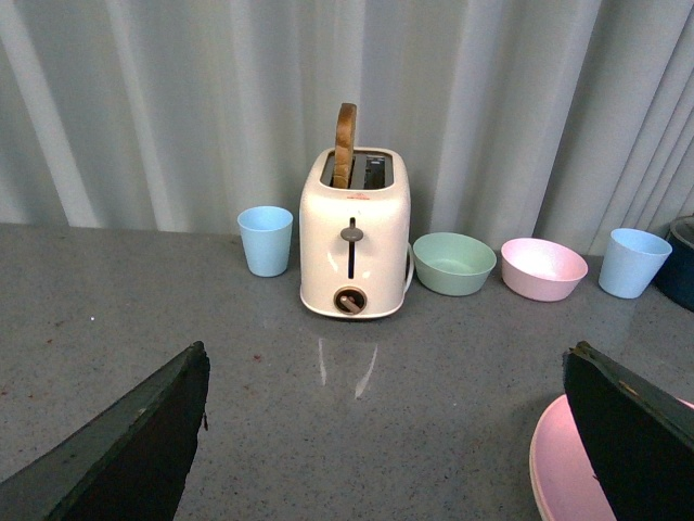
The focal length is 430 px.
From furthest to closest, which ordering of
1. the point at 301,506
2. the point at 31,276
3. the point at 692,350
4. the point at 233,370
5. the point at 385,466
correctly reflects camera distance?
the point at 31,276 → the point at 692,350 → the point at 233,370 → the point at 385,466 → the point at 301,506

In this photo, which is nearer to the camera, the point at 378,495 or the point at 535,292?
the point at 378,495

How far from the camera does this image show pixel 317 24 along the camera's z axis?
1.893 ft

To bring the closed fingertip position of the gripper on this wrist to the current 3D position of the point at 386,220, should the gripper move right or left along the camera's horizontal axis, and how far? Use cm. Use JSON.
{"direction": "right", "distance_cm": 3.4}

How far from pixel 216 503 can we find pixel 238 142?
48.6 cm

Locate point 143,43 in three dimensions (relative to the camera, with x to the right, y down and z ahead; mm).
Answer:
(-273, -300, 578)

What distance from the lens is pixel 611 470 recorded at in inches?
3.32

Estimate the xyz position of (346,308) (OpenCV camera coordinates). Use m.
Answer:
(0.000, 0.050, 0.520)

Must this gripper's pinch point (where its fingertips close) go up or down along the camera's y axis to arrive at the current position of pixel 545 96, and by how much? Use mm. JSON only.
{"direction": "up", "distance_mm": 248}

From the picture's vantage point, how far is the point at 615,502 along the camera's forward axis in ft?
0.28

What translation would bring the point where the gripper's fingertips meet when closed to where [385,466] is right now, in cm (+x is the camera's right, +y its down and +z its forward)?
(2.5, 15.5, 27.9)

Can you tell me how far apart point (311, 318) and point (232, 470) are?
22.0 cm

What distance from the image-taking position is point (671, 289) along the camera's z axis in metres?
0.61

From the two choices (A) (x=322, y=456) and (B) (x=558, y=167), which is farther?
(B) (x=558, y=167)

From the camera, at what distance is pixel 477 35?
554 millimetres

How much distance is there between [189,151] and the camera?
0.68 m

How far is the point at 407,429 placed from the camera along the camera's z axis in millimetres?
416

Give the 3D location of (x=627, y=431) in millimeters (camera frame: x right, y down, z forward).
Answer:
(52, 31, 80)

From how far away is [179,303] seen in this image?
1.885 feet

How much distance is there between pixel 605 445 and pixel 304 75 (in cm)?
62.8

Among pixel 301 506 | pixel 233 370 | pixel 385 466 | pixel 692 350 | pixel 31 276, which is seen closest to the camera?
pixel 301 506

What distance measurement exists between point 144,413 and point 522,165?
2.140 feet

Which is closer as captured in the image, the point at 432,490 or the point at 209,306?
the point at 432,490

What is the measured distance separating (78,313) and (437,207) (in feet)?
1.73

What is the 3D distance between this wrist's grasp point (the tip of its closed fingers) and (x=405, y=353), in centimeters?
42.0

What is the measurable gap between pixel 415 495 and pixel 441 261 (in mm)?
389

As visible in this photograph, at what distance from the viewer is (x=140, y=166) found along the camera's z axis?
692 mm
